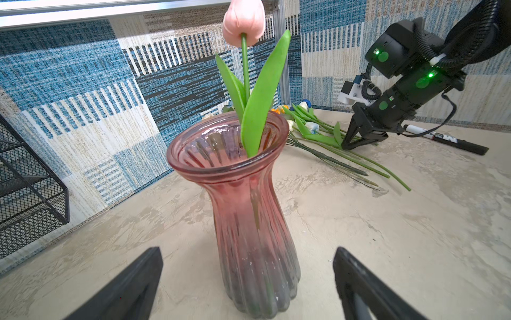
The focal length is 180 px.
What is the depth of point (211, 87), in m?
0.599
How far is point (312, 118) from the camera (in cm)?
60.2
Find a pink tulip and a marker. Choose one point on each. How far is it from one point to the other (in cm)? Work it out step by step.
Pink tulip: pixel (243, 18), depth ≈ 14.3 cm
Marker: pixel (444, 139), depth ≈ 39.9 cm
Offset across the image ≈ 44.9 cm
Depth offset = 39.9 − 14.3 = 25.6 cm
Straight-line distance = √(offset across the image² + depth offset²) = √(44.9² + 25.6²) = 51.7 cm
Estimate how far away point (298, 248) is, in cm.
27.9
